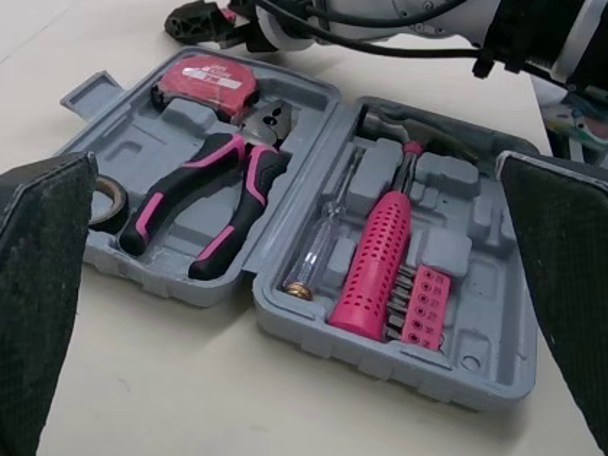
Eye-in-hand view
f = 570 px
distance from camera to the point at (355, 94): 16.6 in
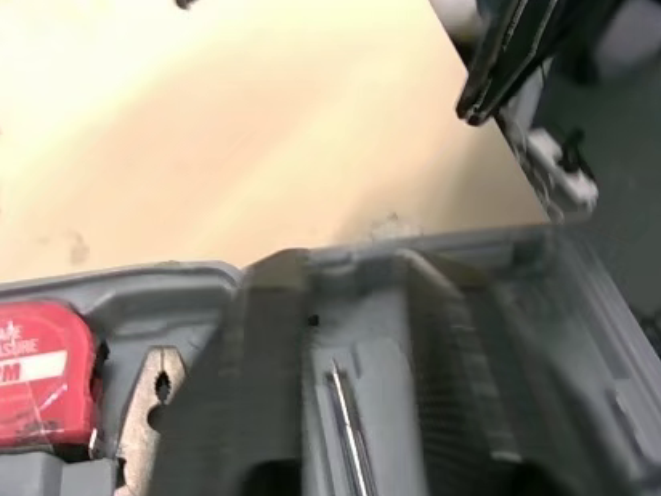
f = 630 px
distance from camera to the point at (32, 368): 7.9 in
